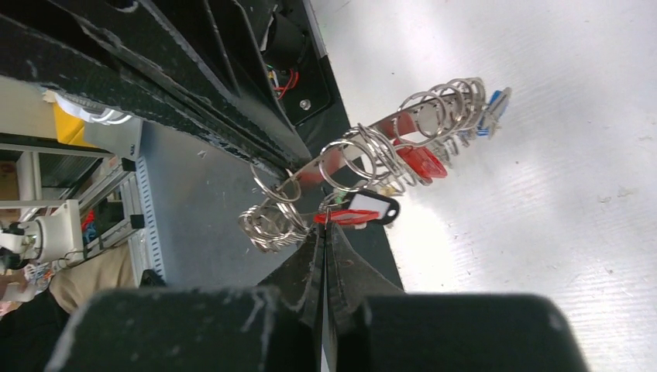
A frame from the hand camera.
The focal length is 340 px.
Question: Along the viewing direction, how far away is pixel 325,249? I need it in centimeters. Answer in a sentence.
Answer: Along the camera's viewing axis, pixel 325,249 is 11 cm out.

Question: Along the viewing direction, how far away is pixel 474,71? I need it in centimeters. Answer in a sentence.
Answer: Along the camera's viewing axis, pixel 474,71 is 32 cm out.

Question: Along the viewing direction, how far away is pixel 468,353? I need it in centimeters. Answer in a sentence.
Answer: Along the camera's viewing axis, pixel 468,353 is 3 cm out.

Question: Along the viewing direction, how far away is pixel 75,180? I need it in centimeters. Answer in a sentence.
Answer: Along the camera's viewing axis, pixel 75,180 is 278 cm out.

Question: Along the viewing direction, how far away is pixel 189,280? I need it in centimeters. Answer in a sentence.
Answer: Along the camera's viewing axis, pixel 189,280 is 58 cm out.

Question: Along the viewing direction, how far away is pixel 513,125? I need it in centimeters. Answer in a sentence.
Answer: Along the camera's viewing axis, pixel 513,125 is 30 cm out.

